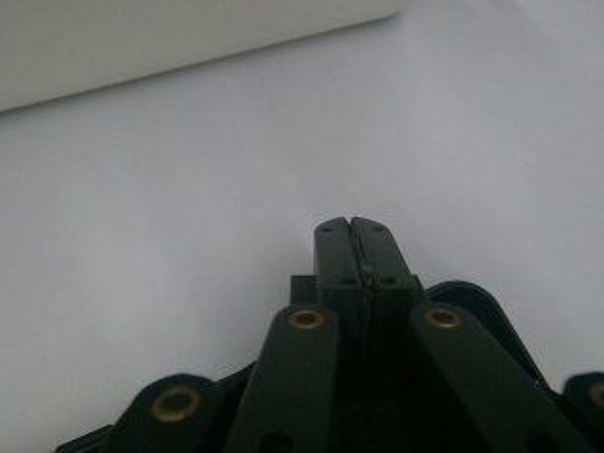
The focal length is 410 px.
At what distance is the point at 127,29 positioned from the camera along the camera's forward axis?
0.117 metres

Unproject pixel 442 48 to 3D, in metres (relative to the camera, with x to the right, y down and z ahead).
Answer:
(0.059, -0.074, 0.169)

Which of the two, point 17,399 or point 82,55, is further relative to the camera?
point 82,55

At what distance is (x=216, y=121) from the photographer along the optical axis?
139mm

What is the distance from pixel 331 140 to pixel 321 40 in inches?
1.91

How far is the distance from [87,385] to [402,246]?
3.68 inches

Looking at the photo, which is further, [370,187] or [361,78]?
[361,78]

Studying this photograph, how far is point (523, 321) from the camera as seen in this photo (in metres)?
0.120

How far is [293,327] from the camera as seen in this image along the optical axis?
0.068 meters

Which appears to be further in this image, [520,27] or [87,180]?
[520,27]

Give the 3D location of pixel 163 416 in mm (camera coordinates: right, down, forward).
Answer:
(-18, 25, 54)

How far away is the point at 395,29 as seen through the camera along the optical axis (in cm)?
17.0

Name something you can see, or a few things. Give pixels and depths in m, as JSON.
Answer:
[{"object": "long white bin", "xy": [100, 48], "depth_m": 0.119}]

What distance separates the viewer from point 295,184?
0.132m

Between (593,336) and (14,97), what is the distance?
186 mm

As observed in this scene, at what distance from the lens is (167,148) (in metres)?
0.133

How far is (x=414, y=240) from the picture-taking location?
0.128 meters

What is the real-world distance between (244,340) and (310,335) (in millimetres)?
48
